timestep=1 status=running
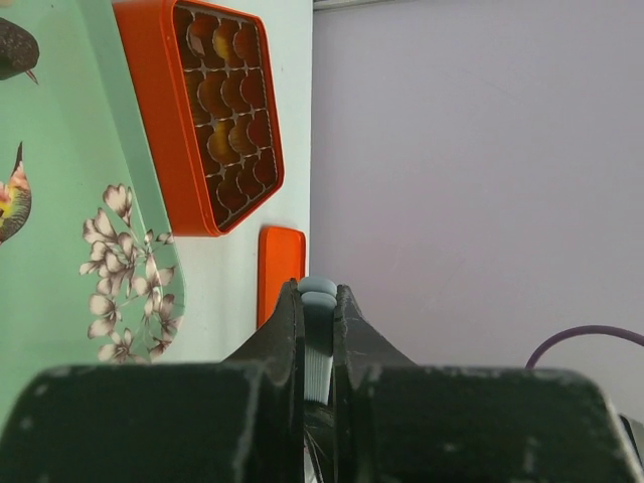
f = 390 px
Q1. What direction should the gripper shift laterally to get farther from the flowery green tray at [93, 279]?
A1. right

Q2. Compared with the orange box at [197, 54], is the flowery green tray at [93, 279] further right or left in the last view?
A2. left

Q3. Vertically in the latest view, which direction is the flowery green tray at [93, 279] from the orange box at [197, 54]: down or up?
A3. down

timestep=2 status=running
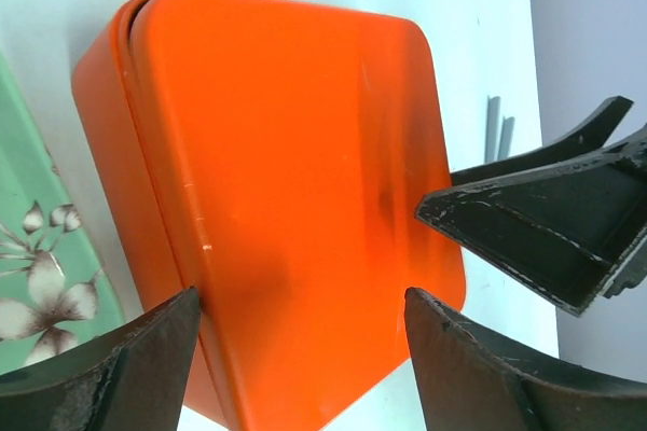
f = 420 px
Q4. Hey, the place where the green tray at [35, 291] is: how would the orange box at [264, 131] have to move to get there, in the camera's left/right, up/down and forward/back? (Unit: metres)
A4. left by 0.092; down by 0.063; back by 0.000

